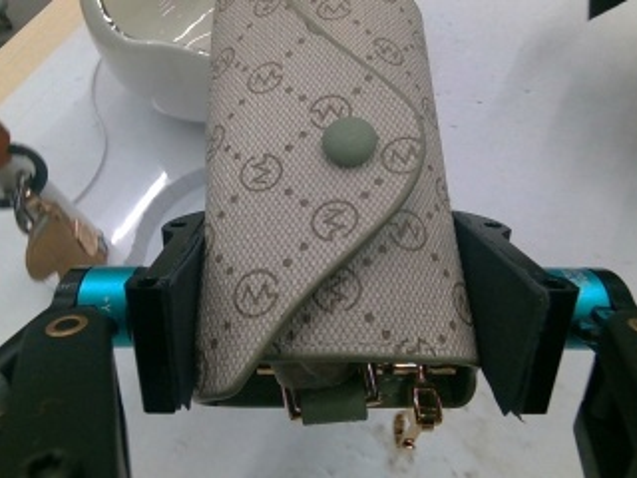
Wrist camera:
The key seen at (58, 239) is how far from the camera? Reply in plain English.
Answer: The estimated depth of the key seen at (58, 239) from the camera is 17.6 cm.
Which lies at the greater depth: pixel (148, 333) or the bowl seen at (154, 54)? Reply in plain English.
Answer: From the camera's viewpoint, the farther of pixel (148, 333) and the bowl seen at (154, 54) is the bowl seen at (154, 54).
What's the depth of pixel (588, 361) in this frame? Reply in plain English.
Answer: The range from the camera to pixel (588, 361) is 21.0 cm.
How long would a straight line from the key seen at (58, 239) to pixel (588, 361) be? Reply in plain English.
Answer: The straight-line distance between the key seen at (58, 239) and pixel (588, 361) is 24.6 cm.
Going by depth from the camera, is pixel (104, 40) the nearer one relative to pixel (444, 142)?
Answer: Yes
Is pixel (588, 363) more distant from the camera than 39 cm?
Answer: No
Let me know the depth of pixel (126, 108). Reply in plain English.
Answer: Along the camera's viewing axis, pixel (126, 108) is 27.2 cm out.
